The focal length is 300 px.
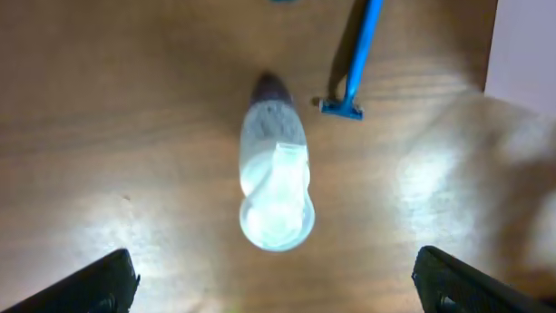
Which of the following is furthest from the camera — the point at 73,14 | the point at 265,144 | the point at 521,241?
the point at 521,241

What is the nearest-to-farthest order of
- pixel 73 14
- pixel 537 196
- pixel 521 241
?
pixel 73 14 < pixel 537 196 < pixel 521 241

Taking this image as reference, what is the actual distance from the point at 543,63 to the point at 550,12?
0.034 meters

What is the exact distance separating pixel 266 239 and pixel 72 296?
86mm

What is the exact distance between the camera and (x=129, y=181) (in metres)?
0.313

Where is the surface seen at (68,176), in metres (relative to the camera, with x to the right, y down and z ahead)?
(-0.222, 0.021, 0.309)

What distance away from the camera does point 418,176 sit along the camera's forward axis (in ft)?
1.035

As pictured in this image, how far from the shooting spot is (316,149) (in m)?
0.301

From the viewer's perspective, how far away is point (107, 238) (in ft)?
1.118

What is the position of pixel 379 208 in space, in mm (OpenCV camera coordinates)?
(114, 58, 330)

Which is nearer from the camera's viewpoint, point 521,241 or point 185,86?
point 185,86

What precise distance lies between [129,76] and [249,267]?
0.821 ft

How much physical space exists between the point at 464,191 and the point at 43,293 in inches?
14.44

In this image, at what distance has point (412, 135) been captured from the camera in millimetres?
297

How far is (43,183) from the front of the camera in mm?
312

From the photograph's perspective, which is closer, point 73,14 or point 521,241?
point 73,14

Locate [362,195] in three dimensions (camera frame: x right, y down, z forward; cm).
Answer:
(9.3, 4.3, 32.3)

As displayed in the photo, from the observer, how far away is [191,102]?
28.1 cm

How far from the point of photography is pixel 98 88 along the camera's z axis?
27.4cm

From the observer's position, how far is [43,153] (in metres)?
0.299

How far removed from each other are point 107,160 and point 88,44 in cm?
11.2

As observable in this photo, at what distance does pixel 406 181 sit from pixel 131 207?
304 mm

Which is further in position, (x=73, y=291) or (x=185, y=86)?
(x=185, y=86)
